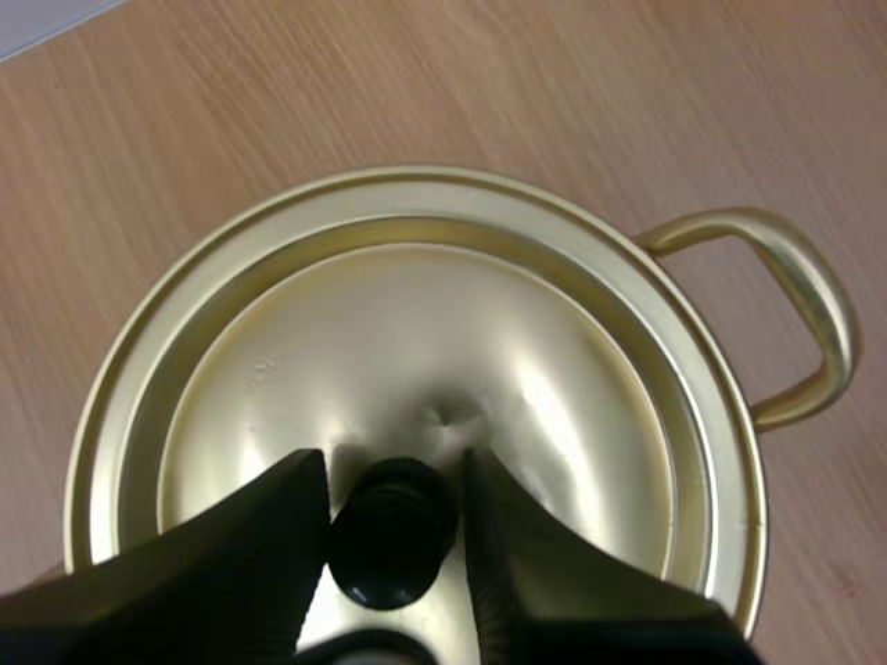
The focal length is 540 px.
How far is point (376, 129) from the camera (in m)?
0.214
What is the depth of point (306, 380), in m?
0.142
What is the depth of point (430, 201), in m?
0.141
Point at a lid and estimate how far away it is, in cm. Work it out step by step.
Position in the image: (423, 312)
Opposite edges: (110, 355), (745, 411)
Apparent size = sqrt((745 - 110)^2 + (411 - 355)^2) = 637 px
Real size: about 16.0 cm
Depth = focal length * real size / apparent size = 540 * 16.0 / 637 = 13.6 cm
